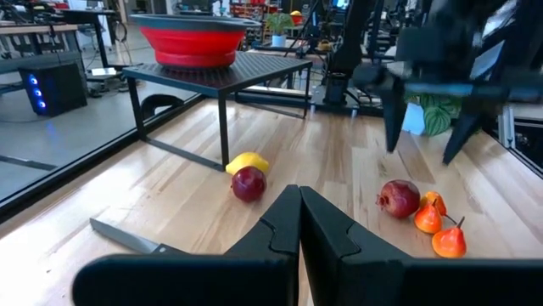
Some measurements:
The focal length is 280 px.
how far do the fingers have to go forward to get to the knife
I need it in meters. Along the gripper's pointing direction, the knife lies ahead of the fingertips by 0.158 m.
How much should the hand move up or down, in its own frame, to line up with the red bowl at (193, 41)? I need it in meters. For the arm to point straight at the red bowl at (193, 41), its up/down shift in the gripper's own frame is 0.076 m up.
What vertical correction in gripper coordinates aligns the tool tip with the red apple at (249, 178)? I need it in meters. The up/down move of the end effector in its own frame that lines it up with the red apple at (249, 178) is 0.099 m down.
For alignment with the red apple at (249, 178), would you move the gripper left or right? With respect to the fingers, the red apple at (249, 178) is located on the left.
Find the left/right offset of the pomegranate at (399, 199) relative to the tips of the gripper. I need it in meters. Measured left/right from the fingertips, the pomegranate at (399, 199) sits 0.150 m to the right.
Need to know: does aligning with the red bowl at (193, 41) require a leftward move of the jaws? Yes.
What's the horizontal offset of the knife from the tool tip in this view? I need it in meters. The side-to-side move that centers the gripper on the knife is 0.174 m to the left.
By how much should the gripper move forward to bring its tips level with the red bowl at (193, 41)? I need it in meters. The forward distance from the fingertips along the approach axis to the red bowl at (193, 41) is 0.359 m.
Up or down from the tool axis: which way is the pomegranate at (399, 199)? To aim directly at the pomegranate at (399, 199), the end effector must shift, in its own frame, down.
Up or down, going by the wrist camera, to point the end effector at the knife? Per the wrist feed, pointing the jaws at the knife needs a move down.
